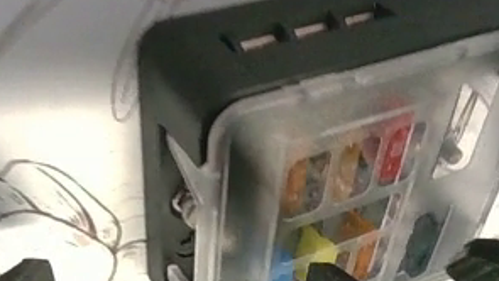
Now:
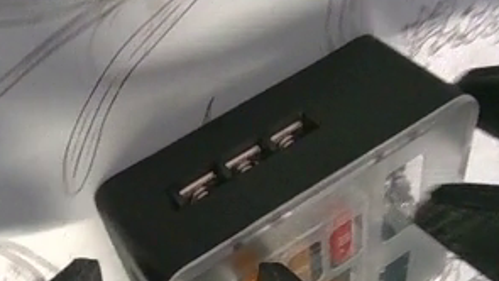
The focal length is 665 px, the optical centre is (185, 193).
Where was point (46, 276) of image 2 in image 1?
[89, 210]
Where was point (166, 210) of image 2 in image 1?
moved
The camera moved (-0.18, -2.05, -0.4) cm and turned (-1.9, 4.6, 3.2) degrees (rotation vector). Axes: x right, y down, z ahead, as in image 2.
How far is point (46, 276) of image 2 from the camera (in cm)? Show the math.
Match in image 1: (89, 210)
Lens distortion: small
Without the rotation = (89, 210) rotated by (1.9, -4.6, -3.2) degrees = (34, 195)
Parallax in y = 195 − 276 = -81 px
Pixels from centre = 195 − 193 = 2 px
Depth = (focal length × move down − pixels from centre × move ahead) / parallax = (665 × (-2.05) − 2 × (-0.4)) / (-81) = (-1363.25 − (-0.8)) / (-81) = -1362.45 / (-81) = 16.8 cm
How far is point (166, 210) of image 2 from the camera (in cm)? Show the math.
Match in image 1: it moved, so can't triangulate
Depth ≈ 14.8 cm
